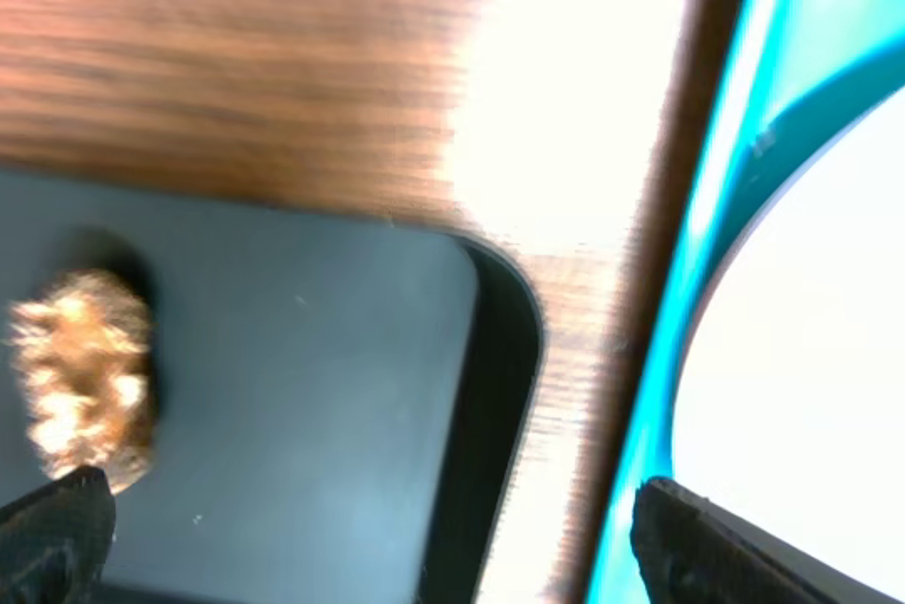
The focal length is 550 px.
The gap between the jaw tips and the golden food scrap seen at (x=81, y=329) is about 0.102 m.
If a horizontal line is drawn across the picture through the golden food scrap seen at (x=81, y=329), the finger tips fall below it.
